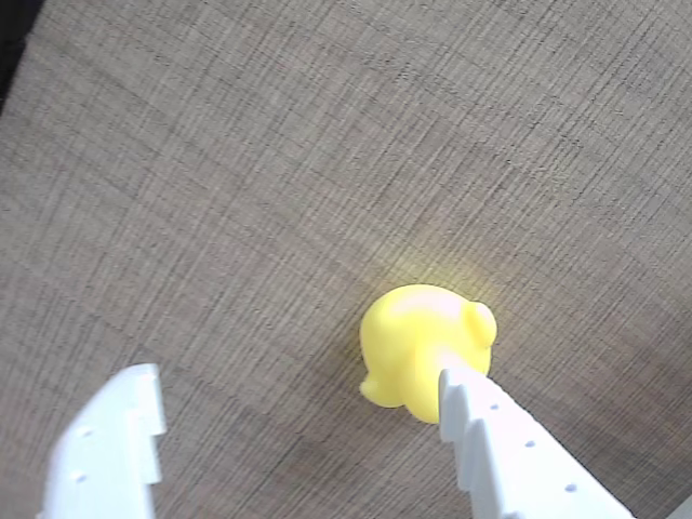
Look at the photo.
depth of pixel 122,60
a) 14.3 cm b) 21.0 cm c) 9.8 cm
a
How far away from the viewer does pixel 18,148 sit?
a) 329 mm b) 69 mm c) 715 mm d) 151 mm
d
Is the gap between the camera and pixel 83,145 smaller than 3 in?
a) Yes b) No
b
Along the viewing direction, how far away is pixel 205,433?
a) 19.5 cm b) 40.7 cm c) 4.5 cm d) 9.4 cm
a
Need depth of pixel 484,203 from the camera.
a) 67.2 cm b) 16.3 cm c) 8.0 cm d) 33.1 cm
b
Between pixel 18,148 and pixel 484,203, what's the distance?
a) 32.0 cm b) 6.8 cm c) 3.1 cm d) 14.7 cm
d
